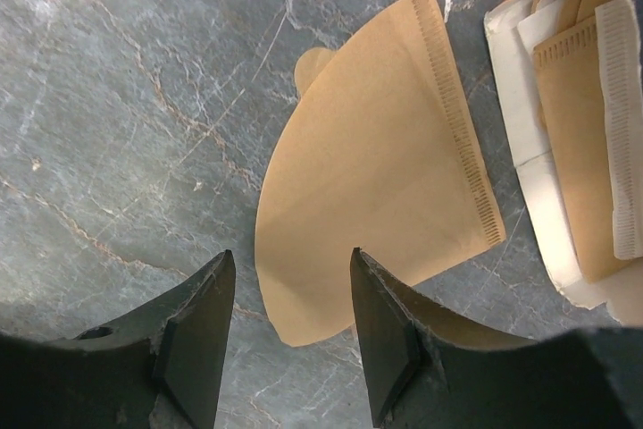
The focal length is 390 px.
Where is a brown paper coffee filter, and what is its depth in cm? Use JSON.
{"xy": [315, 58], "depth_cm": 13.9}
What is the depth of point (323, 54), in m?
0.138
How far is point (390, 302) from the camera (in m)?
0.094
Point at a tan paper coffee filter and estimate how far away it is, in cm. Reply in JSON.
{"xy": [378, 185], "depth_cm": 15.9}
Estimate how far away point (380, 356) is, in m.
0.100
